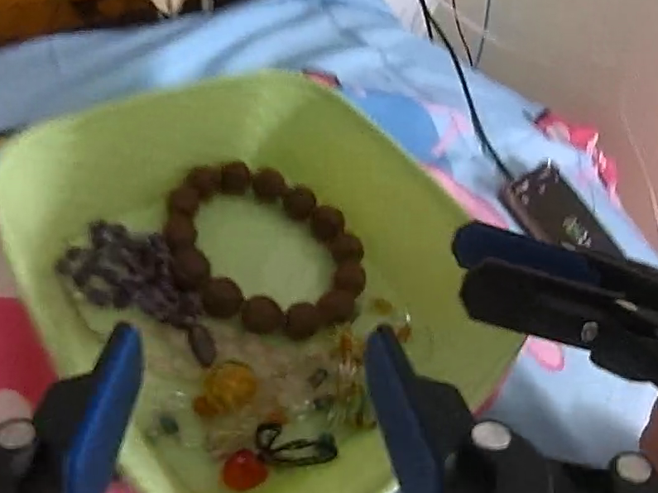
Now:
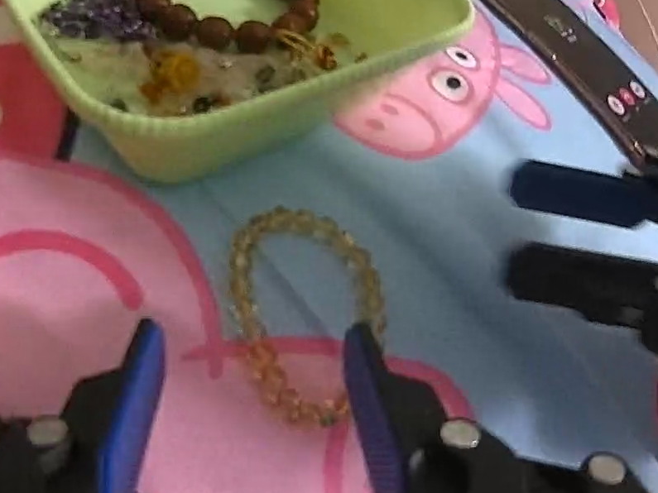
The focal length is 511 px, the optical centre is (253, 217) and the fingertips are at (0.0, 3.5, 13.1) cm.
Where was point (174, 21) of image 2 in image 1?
[218, 298]
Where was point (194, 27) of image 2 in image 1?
[240, 307]
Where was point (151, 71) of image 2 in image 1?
[203, 381]
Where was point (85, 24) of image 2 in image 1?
[113, 289]
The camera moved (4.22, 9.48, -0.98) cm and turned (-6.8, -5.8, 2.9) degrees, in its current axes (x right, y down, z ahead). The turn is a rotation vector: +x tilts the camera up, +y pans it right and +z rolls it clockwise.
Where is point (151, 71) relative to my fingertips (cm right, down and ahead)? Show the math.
Same point in image 1: (203, 381)
Lens distortion: small
With the camera's turn undone = (203, 381) rotated by (6.8, 5.8, -2.9) degrees = (262, 317)
Disparity in y = 317 - 71 = 246 px
Pixels from centre = 317 - 217 = 100 px
Depth = (focal length · move down - pixels from centre · move ahead) / disparity = (511 · 9.48 - 100 · (-0.98)) / 246 = (4844.28 - (-98)) / 246 = 4942.28 / 246 = 20.1 cm
Right of the camera ≈ -4.2 cm
Down from the camera ≈ -6.0 cm
From the fingertips = (right, down, depth) - fingertips = (-4.2, -6.0, 20.1) - (0.0, 3.5, 13.1) = (-4.2, -9.5, 7.0) cm
Is that point where the fingertips would close? no
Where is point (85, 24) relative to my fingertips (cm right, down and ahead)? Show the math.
Same point in image 1: (113, 289)
Lens distortion: too large to triangulate
Depth by eye ≈ 21.0 cm
Right of the camera ≈ -7.5 cm
Down from the camera ≈ -8.7 cm
From the fingertips = (right, down, depth) - fingertips = (-7.5, -8.7, 21.0) - (0.0, 3.5, 13.1) = (-7.5, -12.2, 7.9) cm
Is that point where the fingertips would close? no
